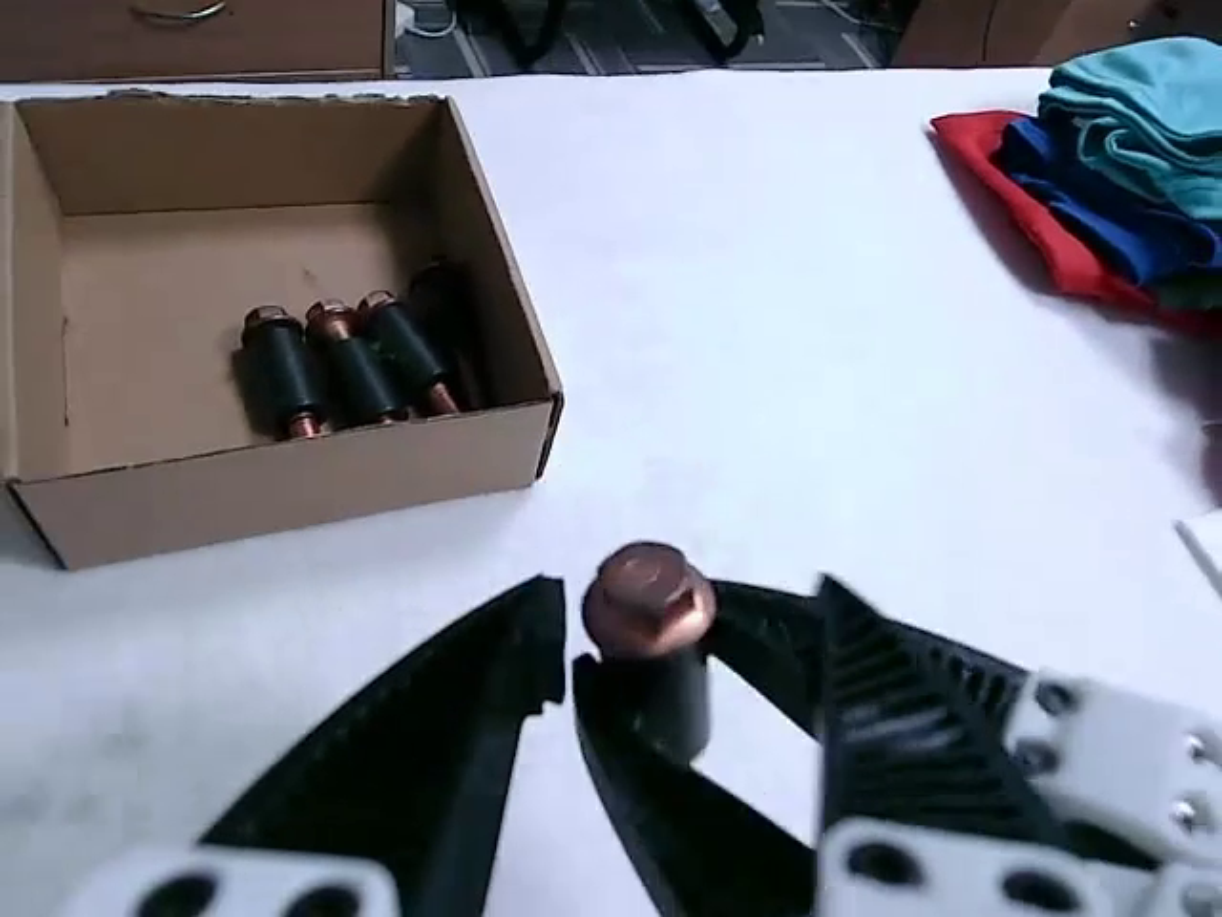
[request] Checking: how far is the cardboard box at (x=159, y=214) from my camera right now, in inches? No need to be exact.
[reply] 13 in.
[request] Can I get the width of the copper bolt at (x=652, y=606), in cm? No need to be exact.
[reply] 2 cm.
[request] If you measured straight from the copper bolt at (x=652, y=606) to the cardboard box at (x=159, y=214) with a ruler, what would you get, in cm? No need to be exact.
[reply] 30 cm.
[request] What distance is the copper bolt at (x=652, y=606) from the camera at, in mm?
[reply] 130 mm.
